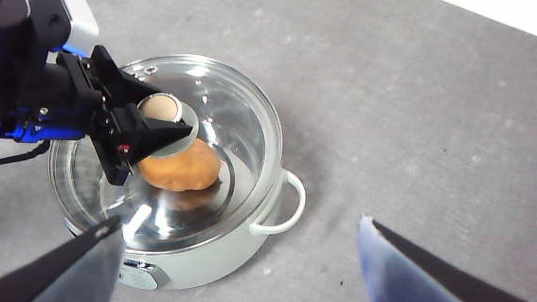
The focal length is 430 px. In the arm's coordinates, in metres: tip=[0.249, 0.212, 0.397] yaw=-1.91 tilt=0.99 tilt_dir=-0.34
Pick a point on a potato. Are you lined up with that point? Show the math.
Potato: pixel (180, 167)
Spot straight below the gripper: below the picture
Gap right in the picture ≈ -0.062 m
Gap up in the picture ≈ 0.192 m
Picture right, in the arm's axes = (cos(yaw), sin(yaw)) = (cos(-1.91), sin(-1.91)) = (-0.333, -0.943)
Picture up, in the arm's axes = (-sin(yaw), cos(yaw)) = (0.943, -0.333)
Move = gap right * picture right + gap up * picture up = -0.062 * (-0.333, -0.943) + 0.192 * (0.943, -0.333) = (0.202, -0.005) m
New position = tip + move = (0.249, 0.212) + (0.202, -0.005) = (0.451, 0.207) m
Length of the move = sqrt(0.202^2 + (-0.005)^2) = 0.202 m
Lined up (within 0.02 m)? 0.202 >= 0.02, so no
